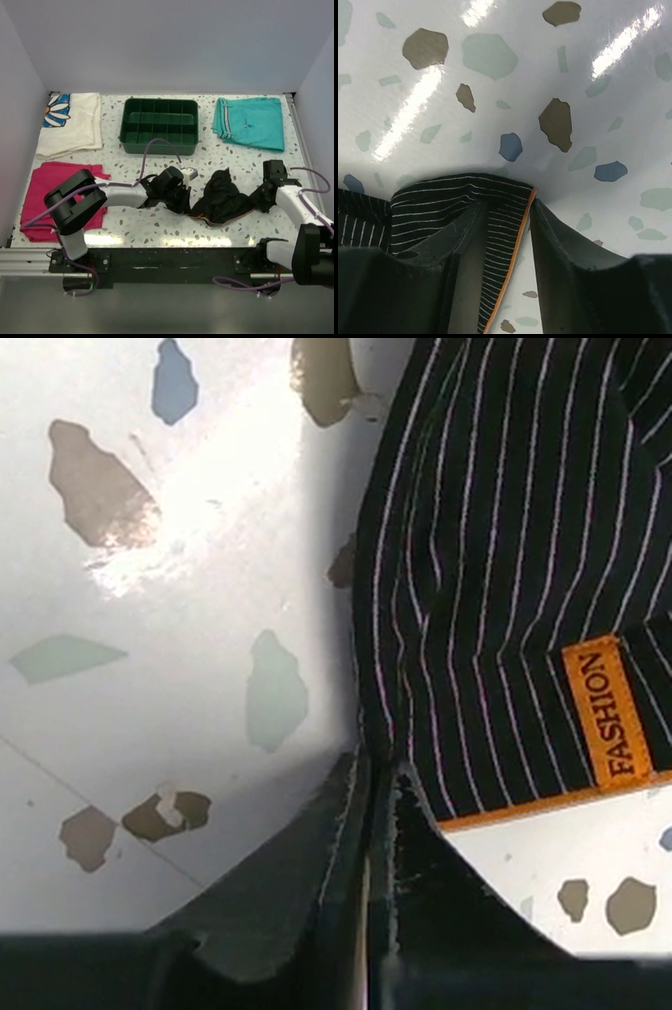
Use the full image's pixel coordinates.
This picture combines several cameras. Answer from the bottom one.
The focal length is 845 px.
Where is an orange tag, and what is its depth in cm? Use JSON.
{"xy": [604, 713], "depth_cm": 15.3}
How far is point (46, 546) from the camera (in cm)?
11.7
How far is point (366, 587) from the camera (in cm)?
13.9
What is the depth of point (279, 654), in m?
0.14
